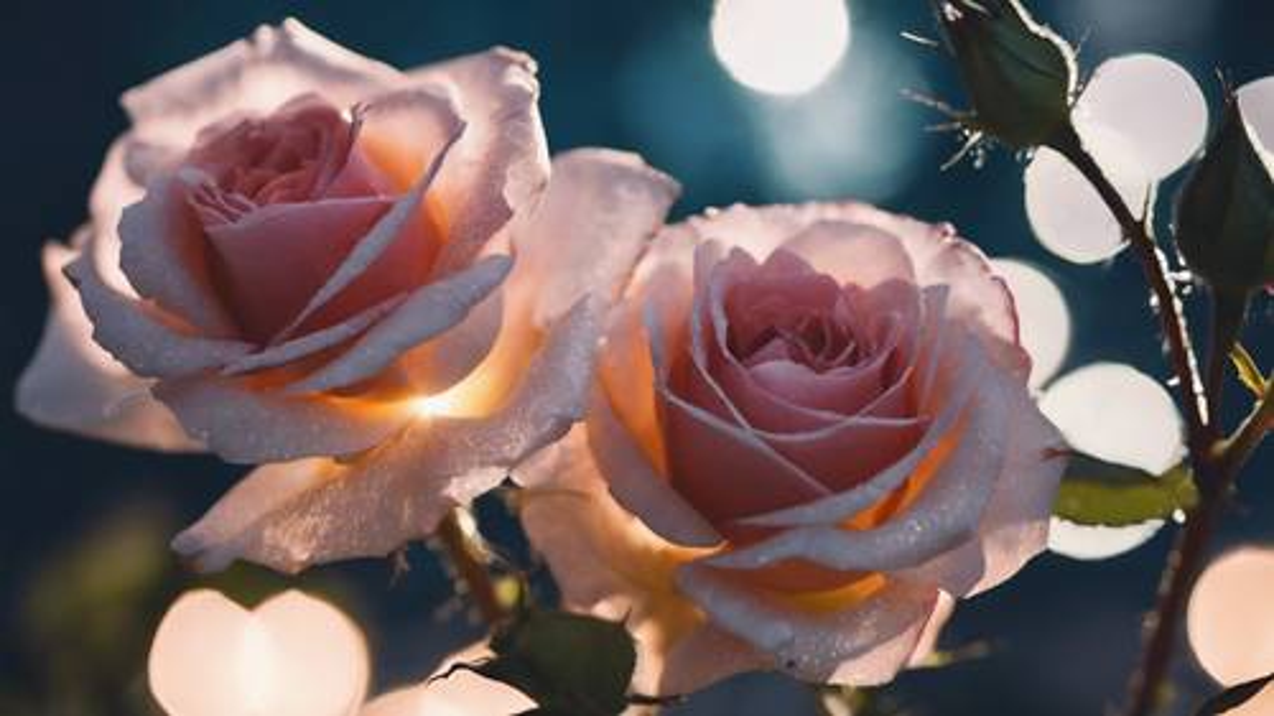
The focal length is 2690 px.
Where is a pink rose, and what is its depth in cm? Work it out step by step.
Position in the image: (340, 286)
Endpoints: (24, 378), (671, 194)
Apparent size = √((671 − 24)² + (378 − 194)²) = 673 px
Physical size ≈ 9.2 cm
Depth = focal length × physical size ÷ apparent size = 2690 × 9.2 ÷ 673 = 36.8 cm
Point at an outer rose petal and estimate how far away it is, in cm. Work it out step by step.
Position in the image: (398, 475)
Endpoints: (205, 566), (587, 378)
Apparent size = √((587 − 205)² + (566 − 378)²) = 426 px
Physical size ≈ 5.6 cm
Depth = focal length × physical size ÷ apparent size = 2690 × 5.6 ÷ 426 = 35.4 cm
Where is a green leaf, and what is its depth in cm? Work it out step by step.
Position in the image: (1122, 493)
Endpoints: (1058, 493), (1196, 493)
Apparent size = 1196 − 1058 = 138 px
Physical size ≈ 1.9 cm
Depth = focal length × physical size ÷ apparent size = 2690 × 1.9 ÷ 138 = 37.0 cm
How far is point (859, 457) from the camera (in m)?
0.353
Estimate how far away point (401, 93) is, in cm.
38.2
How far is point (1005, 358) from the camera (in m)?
0.368
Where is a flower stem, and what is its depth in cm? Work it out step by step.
Position in the image: (1155, 286)
Endpoints: (1071, 126), (1214, 436)
Apparent size = √((1214 − 1071)² + (436 − 126)²) = 341 px
Physical size ≈ 4.5 cm
Depth = focal length × physical size ÷ apparent size = 2690 × 4.5 ÷ 341 = 35.5 cm
